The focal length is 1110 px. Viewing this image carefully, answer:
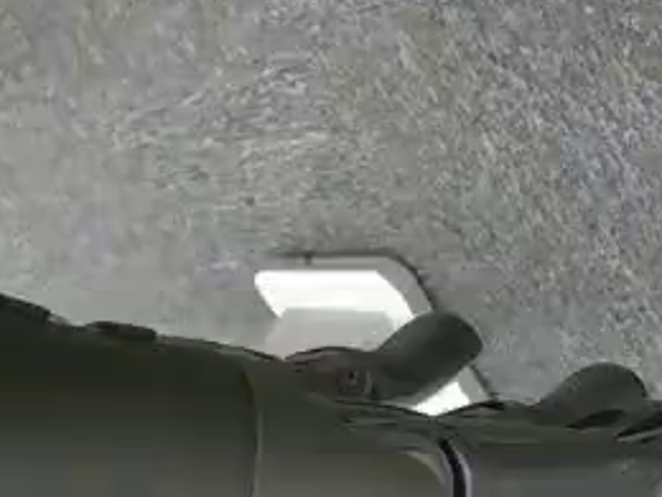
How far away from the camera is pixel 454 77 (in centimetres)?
98.2

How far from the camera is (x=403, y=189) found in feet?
3.745

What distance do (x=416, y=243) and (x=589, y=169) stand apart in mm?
289

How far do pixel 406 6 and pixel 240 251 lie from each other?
0.566 m

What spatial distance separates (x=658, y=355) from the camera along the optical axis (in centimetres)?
105.1

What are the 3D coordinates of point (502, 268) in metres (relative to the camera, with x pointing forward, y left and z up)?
(1.125, -0.178, -0.021)

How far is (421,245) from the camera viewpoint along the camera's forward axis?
3.911ft

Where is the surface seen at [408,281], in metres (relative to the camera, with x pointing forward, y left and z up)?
(1.233, -0.090, -0.036)

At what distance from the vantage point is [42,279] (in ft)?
6.488

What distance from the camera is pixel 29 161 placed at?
169.1 cm

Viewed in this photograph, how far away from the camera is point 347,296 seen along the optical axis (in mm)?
1306

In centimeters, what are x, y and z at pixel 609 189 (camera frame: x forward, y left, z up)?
(94.0, -24.4, 5.1)

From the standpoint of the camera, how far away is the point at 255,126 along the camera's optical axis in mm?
1244

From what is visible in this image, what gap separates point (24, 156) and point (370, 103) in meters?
0.761

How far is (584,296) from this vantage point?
3.499ft
